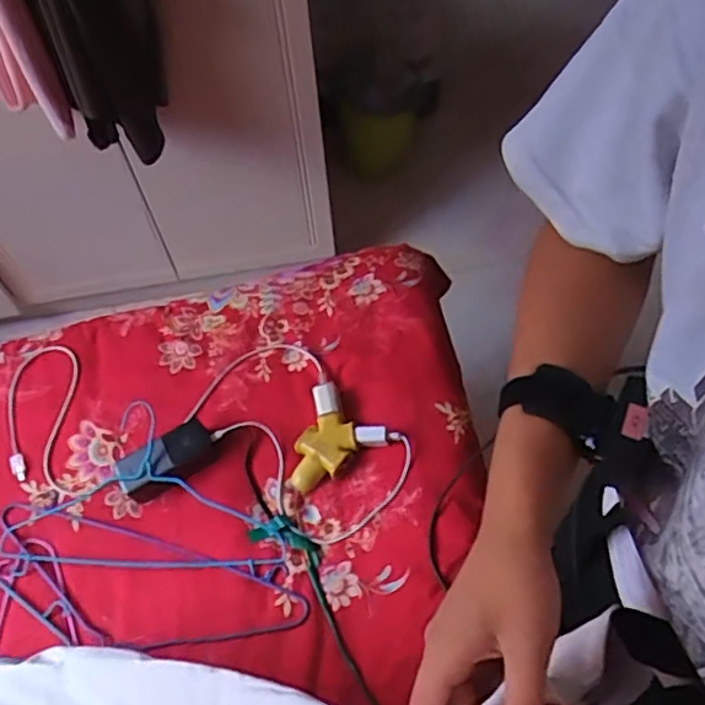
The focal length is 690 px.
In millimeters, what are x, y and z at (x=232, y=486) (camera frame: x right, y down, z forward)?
(-158, 178, 908)

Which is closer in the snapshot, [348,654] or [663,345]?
[663,345]

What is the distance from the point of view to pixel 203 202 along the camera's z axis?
5.006ft

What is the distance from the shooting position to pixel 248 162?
4.921ft

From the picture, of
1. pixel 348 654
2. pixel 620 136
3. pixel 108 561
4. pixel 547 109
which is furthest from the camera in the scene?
pixel 108 561

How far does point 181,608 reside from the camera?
84.9cm

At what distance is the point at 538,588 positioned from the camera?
1.300 feet

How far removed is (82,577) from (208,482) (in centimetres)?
19.6

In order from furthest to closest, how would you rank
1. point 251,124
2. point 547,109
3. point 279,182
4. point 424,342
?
point 279,182 → point 251,124 → point 424,342 → point 547,109

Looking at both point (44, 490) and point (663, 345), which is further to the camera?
point (44, 490)

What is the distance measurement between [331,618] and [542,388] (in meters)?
0.510

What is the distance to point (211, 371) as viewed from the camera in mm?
992

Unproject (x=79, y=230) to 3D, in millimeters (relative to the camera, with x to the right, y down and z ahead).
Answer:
(-615, -275, 1546)

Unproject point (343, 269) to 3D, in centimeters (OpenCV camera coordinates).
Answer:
(-1.4, -12.7, 105.5)

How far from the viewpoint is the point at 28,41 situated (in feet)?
3.293

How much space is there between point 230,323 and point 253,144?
610 mm

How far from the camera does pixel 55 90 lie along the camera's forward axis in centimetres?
106.2

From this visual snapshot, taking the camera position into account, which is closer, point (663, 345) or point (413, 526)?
point (663, 345)

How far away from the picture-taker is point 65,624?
0.850m

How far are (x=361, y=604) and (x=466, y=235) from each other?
3.733 ft

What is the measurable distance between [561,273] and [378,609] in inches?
20.57

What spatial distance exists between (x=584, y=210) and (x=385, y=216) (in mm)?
1534

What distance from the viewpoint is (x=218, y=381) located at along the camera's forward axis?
986 mm
